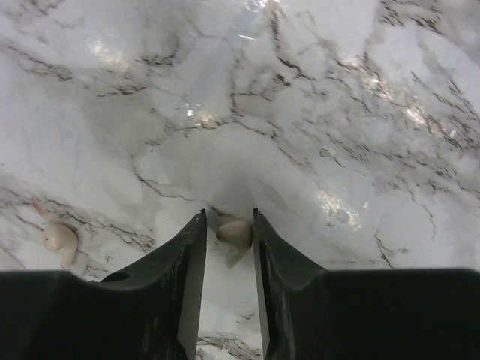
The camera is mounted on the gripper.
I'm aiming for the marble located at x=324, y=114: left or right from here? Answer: right
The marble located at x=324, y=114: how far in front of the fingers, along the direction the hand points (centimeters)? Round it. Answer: 2 cm
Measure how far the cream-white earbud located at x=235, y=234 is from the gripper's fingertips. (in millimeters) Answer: 8 mm
